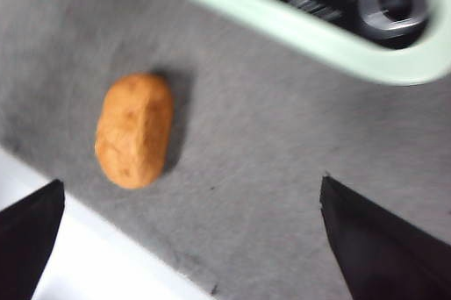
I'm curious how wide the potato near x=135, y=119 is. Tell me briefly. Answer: The potato near x=135, y=119: about 2.2 inches.
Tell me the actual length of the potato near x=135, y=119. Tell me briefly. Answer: About 3.5 inches.
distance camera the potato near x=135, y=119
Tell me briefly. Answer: Approximately 11.5 inches.
